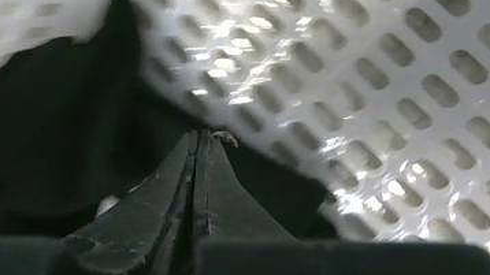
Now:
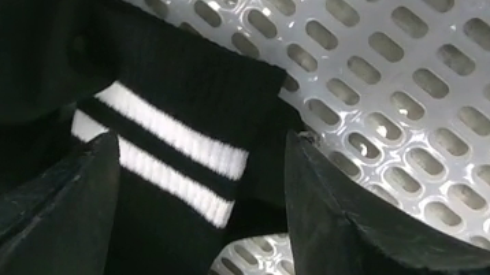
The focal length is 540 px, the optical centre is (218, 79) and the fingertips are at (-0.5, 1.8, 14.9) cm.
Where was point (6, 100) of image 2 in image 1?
[42, 197]
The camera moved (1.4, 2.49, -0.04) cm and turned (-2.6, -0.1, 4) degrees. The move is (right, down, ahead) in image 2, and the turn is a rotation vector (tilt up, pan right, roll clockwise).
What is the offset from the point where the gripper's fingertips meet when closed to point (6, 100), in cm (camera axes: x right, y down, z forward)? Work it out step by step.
In image 1: (42, 197)
Lens distortion: small
Corrected for the turn = (42, 197) rotated by (2.6, 0.1, -4) degrees = (52, 183)
Parallax in y = 183 - 100 = 83 px
Pixels from centre = 183 - 79 = 104 px
Depth = (focal length * move down - pixels from centre * move ahead) / parallax = (540 * 2.49 - 104 * (-0.04)) / 83 = (1344.6 - (-4.16)) / 83 = 1348.76 / 83 = 16.3 cm
Right of the camera = (x - centre x) * depth / focal length = (6 - 218) * 16.3 / 540 = -6.4 cm
Down from the camera = (y - centre y) * depth / focal length = (100 - 79) * 16.3 / 540 = 0.6 cm
Offset = (right, down, depth) - fingertips = (-6.4, 0.6, 16.3) - (-0.5, 1.8, 14.9) = (-5.9, -1.2, 1.4) cm
Between the fingers? no
